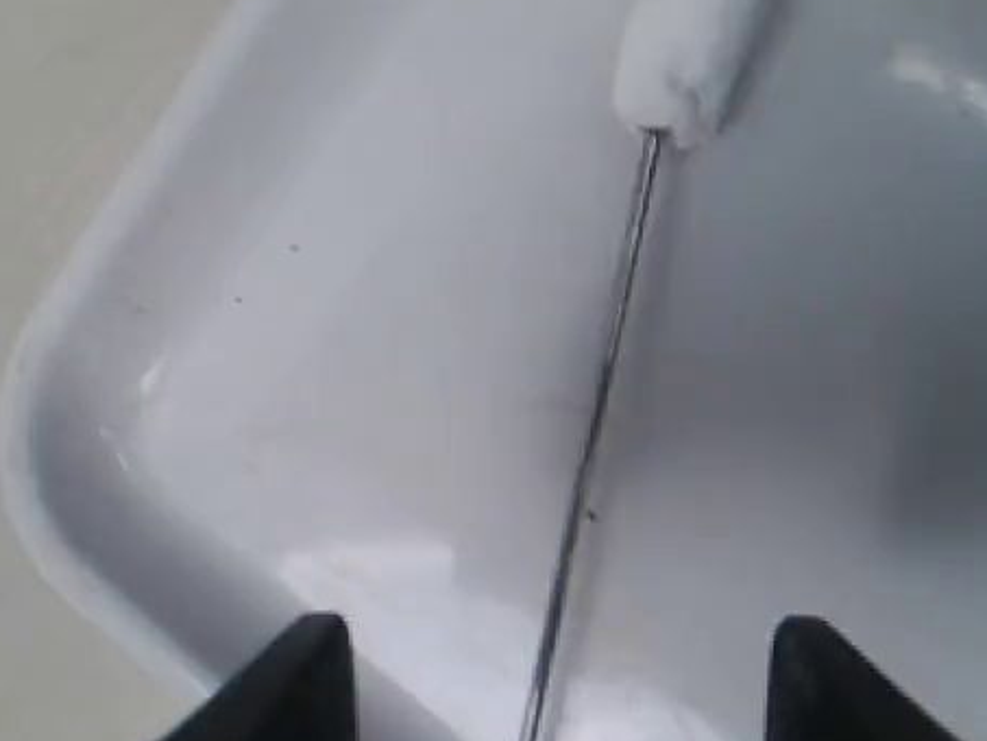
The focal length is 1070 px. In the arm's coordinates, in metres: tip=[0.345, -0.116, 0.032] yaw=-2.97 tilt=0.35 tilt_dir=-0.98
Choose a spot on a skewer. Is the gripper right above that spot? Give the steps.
Skewer: at (578, 521)
Where the gripper would land: (603, 605)
Gap right in the picture ≈ -0.004 m
Gap up in the picture ≈ 0.012 m
Picture right, in the arm's axes = (cos(yaw), sin(yaw)) = (cos(-2.97), sin(-2.97)) = (-0.985, -0.171)
Picture up, in the arm's axes = (-sin(yaw), cos(yaw)) = (0.171, -0.985)
Move = gap right * picture right + gap up * picture up = -0.004 * (-0.985, -0.171) + 0.012 * (0.171, -0.985) = (0.006, -0.011) m
Target = tip + move = (0.345, -0.116) + (0.006, -0.011) = (0.351, -0.127) m
Length of the move = sqrt(0.006^2 + (-0.011)^2) = 0.013 m
Lined up (within 0.02 m)? 0.013 < 0.02, so yes
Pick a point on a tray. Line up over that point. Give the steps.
Tray: at (101, 521)
Where the gripper would land: (603, 605)
Gap right in the picture ≈ -0.078 m
Gap up in the picture ≈ 0.012 m
Picture right, in the arm's axes = (cos(yaw), sin(yaw)) = (cos(-2.97), sin(-2.97)) = (-0.985, -0.171)
Picture up, in the arm's axes = (-sin(yaw), cos(yaw)) = (0.171, -0.985)
Move = gap right * picture right + gap up * picture up = -0.078 * (-0.985, -0.171) + 0.012 * (0.171, -0.985) = (0.079, 0.002) m
Target = tip + move = (0.345, -0.116) + (0.079, 0.002) = (0.424, -0.114) m
Length of the move = sqrt(0.079^2 + 0.002^2) = 0.079 m
Lined up before moving (within 0.02 m)? 0.079 >= 0.02, so no
